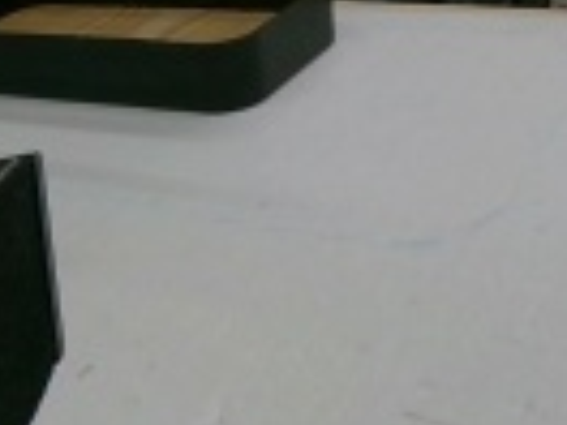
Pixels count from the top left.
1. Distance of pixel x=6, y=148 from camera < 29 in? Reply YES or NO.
YES
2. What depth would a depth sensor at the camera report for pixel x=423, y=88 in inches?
Approx. 14.6 in
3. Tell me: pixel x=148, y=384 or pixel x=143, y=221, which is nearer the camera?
Pixel x=148, y=384
